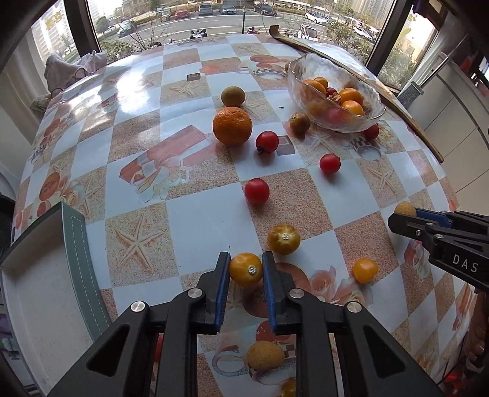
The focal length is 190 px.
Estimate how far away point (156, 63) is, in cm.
23.7
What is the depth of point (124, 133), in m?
0.18
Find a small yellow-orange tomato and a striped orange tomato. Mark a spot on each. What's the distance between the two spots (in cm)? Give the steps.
Small yellow-orange tomato: at (246, 269), depth ≈ 10.7 cm
Striped orange tomato: at (283, 239), depth ≈ 12.5 cm
Offset in the image plane ≈ 3.0 cm
Depth offset = 12.5 - 10.7 = 1.8 cm
Distance = √(offset in the image plane² + depth offset²) = √(3.0² + 1.8²) = 3.5 cm
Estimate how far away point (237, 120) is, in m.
0.15
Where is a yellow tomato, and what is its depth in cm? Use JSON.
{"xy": [365, 270], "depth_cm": 12.4}
